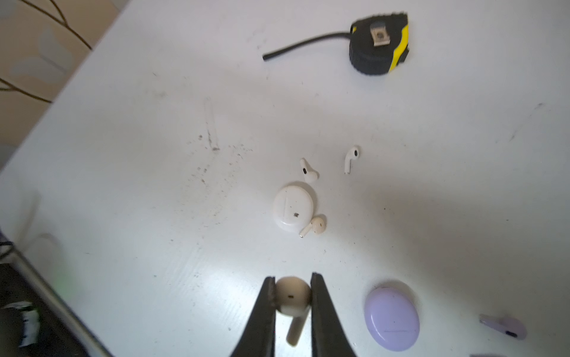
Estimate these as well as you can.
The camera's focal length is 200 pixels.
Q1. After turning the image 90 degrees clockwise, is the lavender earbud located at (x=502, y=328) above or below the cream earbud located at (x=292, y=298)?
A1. below

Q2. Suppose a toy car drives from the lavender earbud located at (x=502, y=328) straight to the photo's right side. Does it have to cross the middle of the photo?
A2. no

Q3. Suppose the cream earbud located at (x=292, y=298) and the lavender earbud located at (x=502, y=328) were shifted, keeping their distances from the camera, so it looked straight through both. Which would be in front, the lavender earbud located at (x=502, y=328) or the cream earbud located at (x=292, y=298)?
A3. the cream earbud

